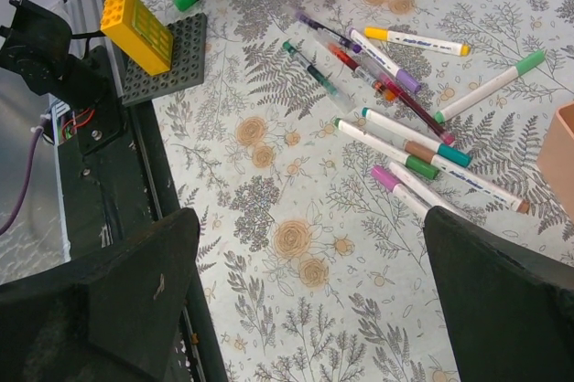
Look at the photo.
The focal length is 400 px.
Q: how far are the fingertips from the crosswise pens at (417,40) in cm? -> 35.4 cm
